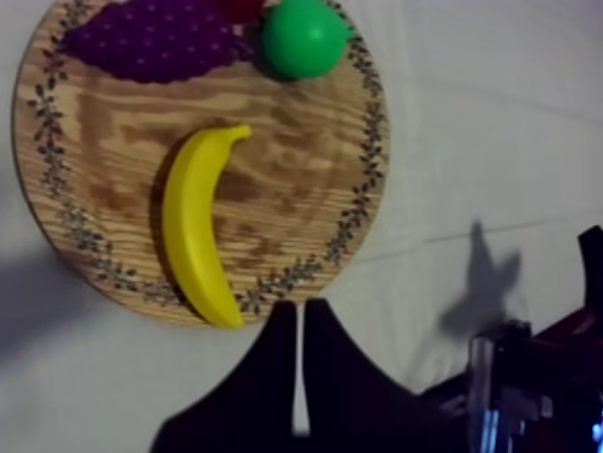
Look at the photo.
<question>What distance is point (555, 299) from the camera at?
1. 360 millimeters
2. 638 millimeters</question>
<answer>2</answer>
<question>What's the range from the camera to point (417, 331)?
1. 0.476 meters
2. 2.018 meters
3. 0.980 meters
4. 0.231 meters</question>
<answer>1</answer>
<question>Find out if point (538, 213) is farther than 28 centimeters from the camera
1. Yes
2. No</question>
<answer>1</answer>
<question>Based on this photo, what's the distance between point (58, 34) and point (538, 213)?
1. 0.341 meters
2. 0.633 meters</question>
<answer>2</answer>
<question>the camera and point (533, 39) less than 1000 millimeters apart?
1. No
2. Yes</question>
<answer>2</answer>
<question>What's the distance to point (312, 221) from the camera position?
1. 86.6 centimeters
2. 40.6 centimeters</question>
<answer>2</answer>
